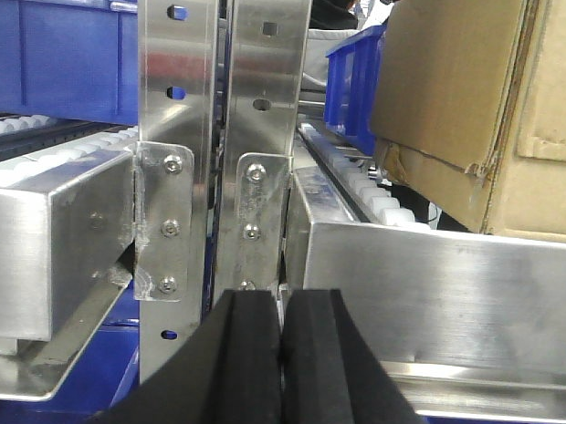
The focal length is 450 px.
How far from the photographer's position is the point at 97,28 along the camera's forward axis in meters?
0.651

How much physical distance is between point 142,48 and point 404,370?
24.7 cm

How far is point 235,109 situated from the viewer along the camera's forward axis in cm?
31.1

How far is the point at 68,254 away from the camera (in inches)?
8.71

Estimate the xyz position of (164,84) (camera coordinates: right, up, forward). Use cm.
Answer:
(-7.9, 8.5, 29.7)

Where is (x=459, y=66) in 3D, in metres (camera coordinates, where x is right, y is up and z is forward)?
(0.132, 0.110, 0.338)

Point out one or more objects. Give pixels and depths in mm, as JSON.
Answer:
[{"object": "perforated uprights", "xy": [179, 128], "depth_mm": 307}]

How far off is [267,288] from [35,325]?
0.597 feet

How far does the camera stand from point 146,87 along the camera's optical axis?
298 millimetres

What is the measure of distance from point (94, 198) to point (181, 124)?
0.083m

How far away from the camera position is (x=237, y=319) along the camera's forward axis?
0.099m

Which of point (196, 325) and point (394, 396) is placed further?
point (196, 325)

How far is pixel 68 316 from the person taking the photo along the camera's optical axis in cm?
23.3

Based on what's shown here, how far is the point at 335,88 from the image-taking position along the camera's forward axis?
90.9 centimetres

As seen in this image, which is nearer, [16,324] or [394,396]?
[394,396]

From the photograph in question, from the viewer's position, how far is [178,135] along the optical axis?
30.9cm

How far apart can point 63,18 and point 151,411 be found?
720 mm

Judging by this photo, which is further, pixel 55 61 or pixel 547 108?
pixel 55 61
